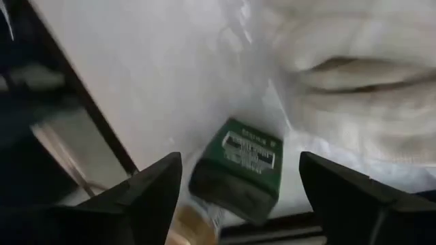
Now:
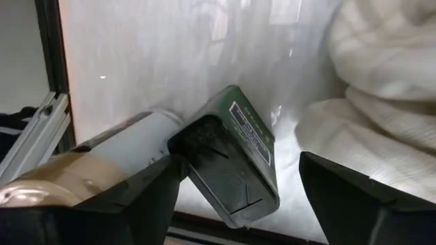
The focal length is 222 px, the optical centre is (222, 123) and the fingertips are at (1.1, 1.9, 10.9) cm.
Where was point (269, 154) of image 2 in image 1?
[273, 157]
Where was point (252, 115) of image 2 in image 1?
[251, 132]
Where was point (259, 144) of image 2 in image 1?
[260, 155]
